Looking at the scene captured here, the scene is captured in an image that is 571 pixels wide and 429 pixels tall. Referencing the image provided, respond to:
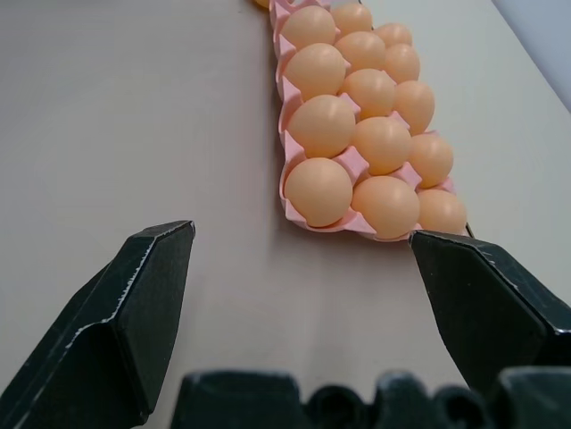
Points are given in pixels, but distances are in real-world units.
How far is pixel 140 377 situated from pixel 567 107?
66.9 cm

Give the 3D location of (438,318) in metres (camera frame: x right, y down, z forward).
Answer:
(0.040, 0.027, 0.089)

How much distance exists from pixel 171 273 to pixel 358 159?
0.163 meters

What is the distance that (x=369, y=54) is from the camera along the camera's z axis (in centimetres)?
27.5

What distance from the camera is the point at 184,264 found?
9.8 cm

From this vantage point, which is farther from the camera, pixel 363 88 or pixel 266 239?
pixel 363 88

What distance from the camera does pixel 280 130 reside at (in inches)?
8.98

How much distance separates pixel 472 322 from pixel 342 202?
0.401 feet

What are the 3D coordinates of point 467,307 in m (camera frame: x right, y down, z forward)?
(0.040, 0.020, 0.075)

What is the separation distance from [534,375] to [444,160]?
0.711 feet

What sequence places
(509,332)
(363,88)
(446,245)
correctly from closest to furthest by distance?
(509,332)
(446,245)
(363,88)

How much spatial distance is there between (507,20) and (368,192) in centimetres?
58.8

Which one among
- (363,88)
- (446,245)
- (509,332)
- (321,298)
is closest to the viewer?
(509,332)

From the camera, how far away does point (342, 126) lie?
0.214m

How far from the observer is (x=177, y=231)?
0.090 meters

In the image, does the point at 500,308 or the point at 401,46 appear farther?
the point at 401,46

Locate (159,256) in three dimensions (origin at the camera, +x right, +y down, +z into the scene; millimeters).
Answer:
(-26, 9, 75)

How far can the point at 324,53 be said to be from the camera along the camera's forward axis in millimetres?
238

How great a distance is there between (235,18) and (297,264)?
0.235 metres

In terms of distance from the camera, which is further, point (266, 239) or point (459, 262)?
point (266, 239)

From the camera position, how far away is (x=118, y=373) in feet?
0.200

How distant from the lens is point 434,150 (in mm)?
243

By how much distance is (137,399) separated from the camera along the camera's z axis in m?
0.065
